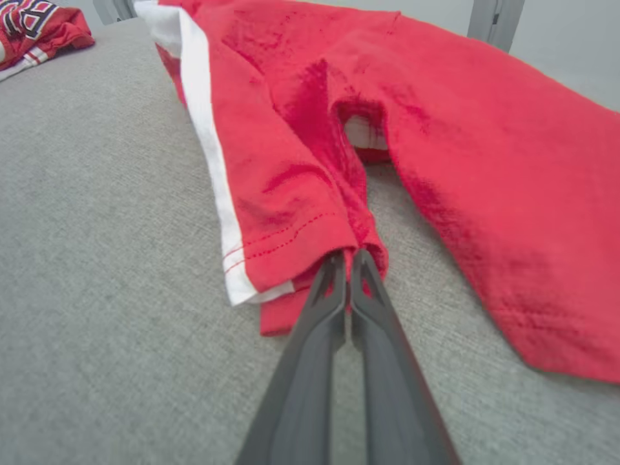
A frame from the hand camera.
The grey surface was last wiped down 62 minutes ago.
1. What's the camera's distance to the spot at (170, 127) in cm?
It's 22.5 cm away.
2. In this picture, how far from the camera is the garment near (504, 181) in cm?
It's about 12.6 cm away.
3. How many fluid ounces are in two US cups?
16 fluid ounces
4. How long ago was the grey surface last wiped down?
62 minutes ago
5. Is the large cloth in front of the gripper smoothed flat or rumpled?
Rumpled
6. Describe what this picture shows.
A dark two-fingered gripper is at the edge of a red garment with white trim, which lies on a grey surface with another red cloth in the far corner.
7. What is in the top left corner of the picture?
It is a bunched-up piece of red cloth with white and dark lettering on it.
